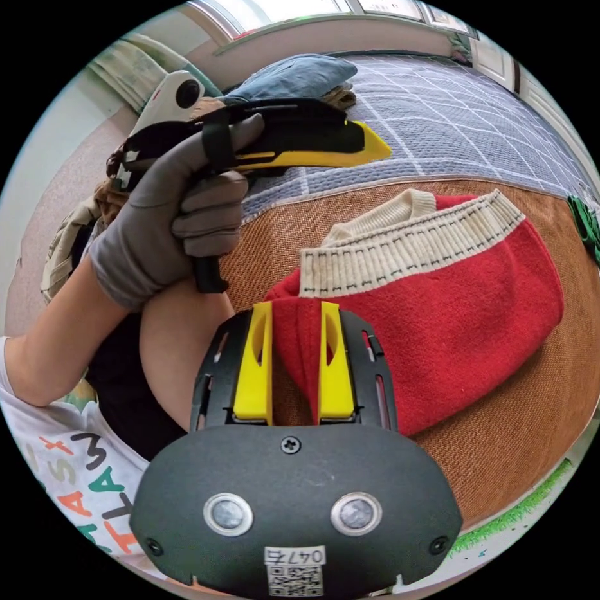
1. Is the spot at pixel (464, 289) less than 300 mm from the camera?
Yes.
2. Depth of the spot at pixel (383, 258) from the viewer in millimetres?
Depth: 197 mm.
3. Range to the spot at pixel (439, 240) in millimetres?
Its depth is about 181 mm.
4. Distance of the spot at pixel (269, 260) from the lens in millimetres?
Maybe 286 mm.
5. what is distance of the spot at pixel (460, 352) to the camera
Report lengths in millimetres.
It's about 149 mm away.
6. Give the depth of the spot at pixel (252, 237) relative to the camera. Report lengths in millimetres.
That's 308 mm.
